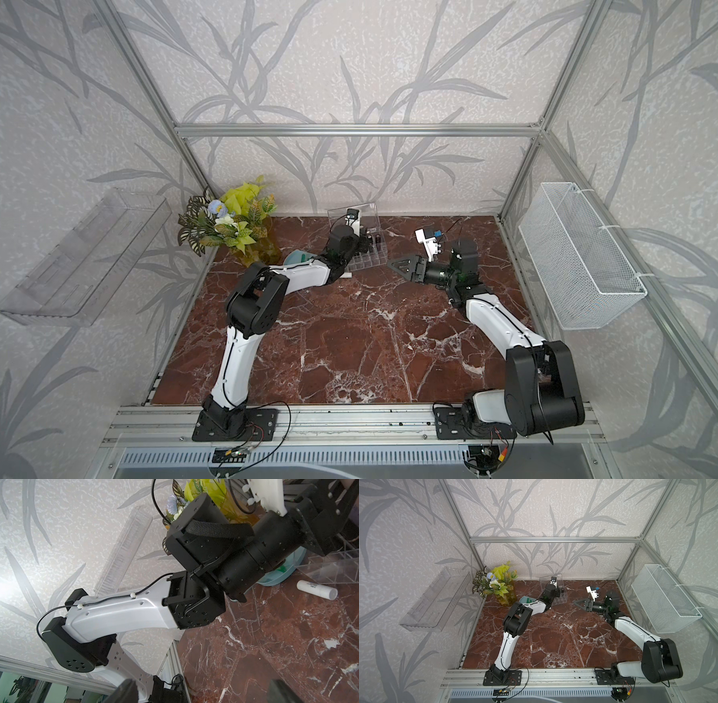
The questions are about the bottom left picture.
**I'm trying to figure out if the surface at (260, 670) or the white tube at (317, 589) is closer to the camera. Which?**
Looks like the white tube at (317, 589).

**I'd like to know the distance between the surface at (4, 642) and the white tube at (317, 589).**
Roughly 104.1 centimetres in a straight line.

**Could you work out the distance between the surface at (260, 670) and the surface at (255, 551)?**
The distance is about 25.5 centimetres.

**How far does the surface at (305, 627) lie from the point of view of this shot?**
28.9 centimetres, roughly.

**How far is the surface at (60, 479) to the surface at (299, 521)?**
Roughly 80.2 centimetres in a straight line.

